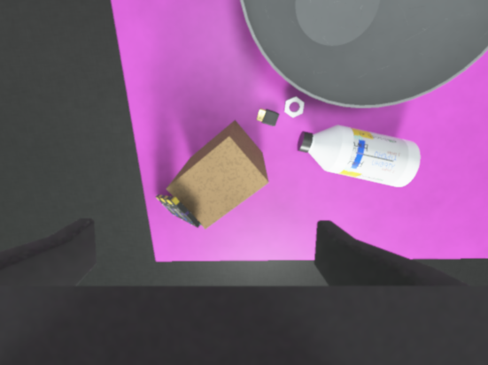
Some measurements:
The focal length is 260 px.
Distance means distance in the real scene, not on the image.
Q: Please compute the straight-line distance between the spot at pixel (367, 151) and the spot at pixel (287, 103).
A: About 13 cm
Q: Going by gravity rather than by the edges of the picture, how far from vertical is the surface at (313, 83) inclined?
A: About 25 degrees
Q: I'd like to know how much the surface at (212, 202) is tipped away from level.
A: About 0 degrees
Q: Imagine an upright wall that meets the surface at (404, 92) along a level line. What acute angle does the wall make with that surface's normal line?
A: About 78 degrees
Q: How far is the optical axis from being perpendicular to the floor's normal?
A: About 68 degrees
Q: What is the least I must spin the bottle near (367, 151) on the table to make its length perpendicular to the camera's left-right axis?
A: About 79 degrees
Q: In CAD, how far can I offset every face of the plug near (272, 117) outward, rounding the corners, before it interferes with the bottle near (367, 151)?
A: About 4 cm
